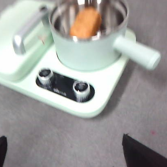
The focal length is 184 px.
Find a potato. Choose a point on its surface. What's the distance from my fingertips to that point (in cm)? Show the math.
Where the fingertips would meet: pixel (66, 141), depth ~ 12.3 cm
Potato: pixel (85, 23), depth ~ 36.1 cm
Ahead = object depth - fingertip depth = 36.1 - 12.3 = 23.8 cm
Right of the fingertips ~ 4.0 cm
Down from the fingertips ~ -17.4 cm
Straight-line distance = sqrt(ahead**2 + right**2 + down**2) = sqrt(23.8**2 + 4.0**2 + (-17.4)**2) = 29.8 cm
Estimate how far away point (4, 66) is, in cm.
39.7
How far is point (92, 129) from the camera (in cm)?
38.0
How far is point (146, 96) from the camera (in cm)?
40.8
